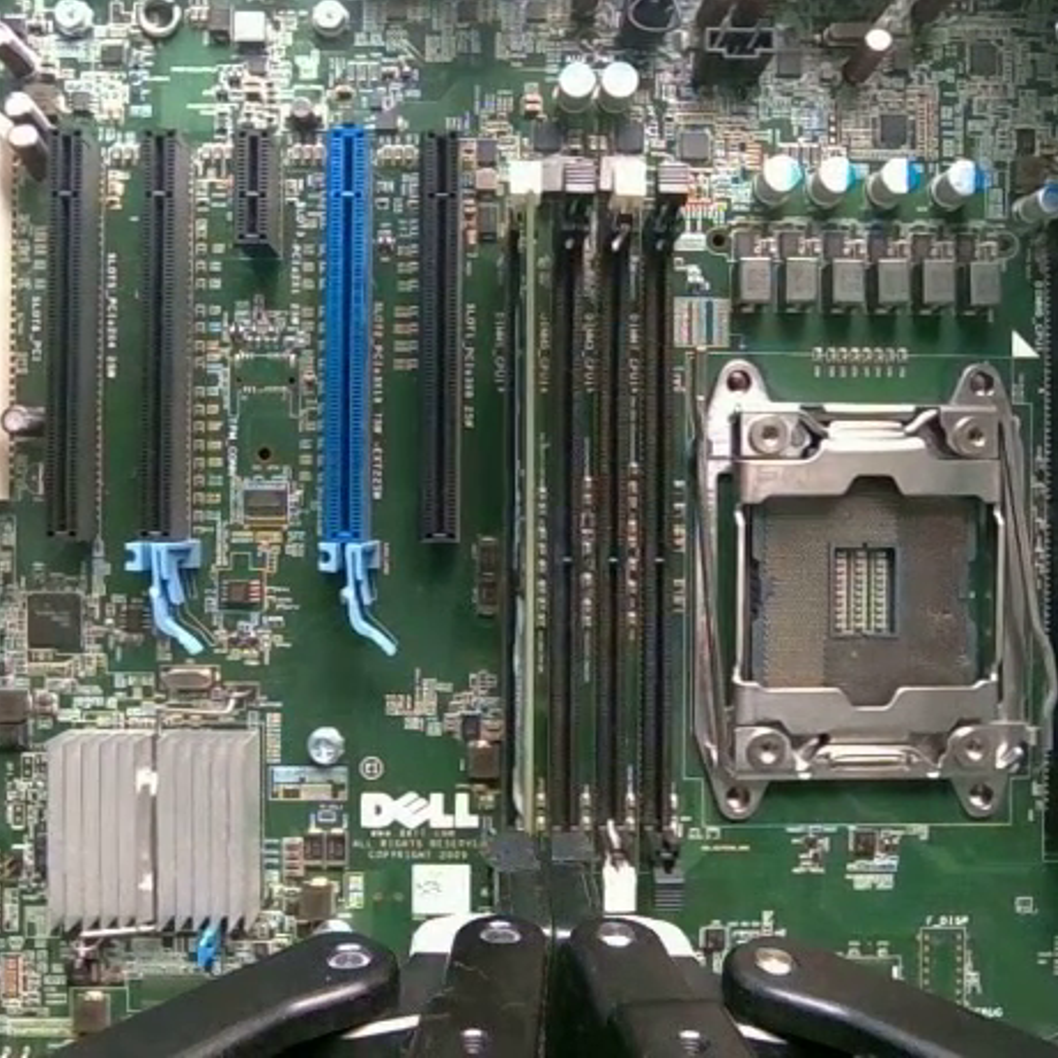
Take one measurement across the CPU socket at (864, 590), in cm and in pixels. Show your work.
Actual size ≈ 8.3 cm
Opposite edges: (864, 405), (864, 778)
Size in the image = 778 − 405 = 373 px
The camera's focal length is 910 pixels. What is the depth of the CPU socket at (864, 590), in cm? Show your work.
Distance = focal length × actual size / size in the image = 910 × 8.3 / 373 = 20.2 cm
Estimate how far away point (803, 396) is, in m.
0.206
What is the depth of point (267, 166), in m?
0.196
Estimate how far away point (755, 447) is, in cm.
20.1
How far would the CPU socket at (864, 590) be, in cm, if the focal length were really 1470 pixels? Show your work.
Distance = focal length × actual size / size in the image = 1470 × 8.3 / 373 = 32.7 cm
